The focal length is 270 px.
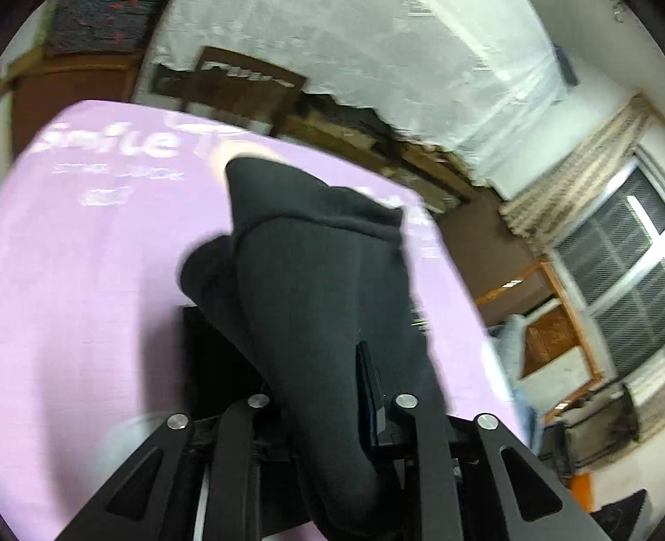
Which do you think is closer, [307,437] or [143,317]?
[307,437]

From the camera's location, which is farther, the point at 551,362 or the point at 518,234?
the point at 518,234

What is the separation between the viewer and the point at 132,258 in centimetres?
19.5

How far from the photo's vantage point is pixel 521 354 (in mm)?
624

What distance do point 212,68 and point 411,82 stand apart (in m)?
0.776

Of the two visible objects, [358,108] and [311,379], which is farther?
[358,108]

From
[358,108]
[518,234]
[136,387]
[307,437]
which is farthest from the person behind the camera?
[518,234]

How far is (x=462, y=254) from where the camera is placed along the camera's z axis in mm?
1556

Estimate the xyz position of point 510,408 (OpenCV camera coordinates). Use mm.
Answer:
(360, 273, 401)

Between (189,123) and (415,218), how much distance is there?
20.67 inches

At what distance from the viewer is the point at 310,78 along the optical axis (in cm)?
80.1

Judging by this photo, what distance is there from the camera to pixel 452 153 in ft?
4.018

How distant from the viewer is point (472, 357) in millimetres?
425

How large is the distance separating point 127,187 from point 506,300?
5.423 feet

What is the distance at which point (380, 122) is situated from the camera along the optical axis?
107.2cm

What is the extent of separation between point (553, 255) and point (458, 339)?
1.428 m

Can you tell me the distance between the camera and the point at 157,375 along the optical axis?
157 millimetres

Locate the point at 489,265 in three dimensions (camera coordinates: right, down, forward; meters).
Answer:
(0.935, -0.035, 1.412)

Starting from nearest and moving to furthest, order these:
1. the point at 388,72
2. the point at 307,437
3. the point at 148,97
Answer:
the point at 307,437, the point at 148,97, the point at 388,72

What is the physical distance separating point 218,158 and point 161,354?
288 mm

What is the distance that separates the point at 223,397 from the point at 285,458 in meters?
0.140

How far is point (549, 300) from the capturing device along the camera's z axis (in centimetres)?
111.5

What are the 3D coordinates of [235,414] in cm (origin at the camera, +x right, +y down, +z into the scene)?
(-2.7, 4.0, 6.5)
